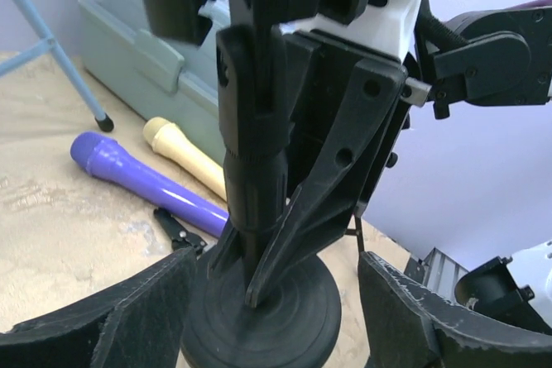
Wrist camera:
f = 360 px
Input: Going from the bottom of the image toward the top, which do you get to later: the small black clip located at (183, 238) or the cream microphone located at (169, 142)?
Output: The cream microphone
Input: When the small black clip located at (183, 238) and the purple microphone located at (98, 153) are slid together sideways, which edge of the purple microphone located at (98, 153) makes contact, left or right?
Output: Right
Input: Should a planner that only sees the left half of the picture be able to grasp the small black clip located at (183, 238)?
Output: Yes
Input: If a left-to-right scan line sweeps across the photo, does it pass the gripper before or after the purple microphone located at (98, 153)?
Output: After
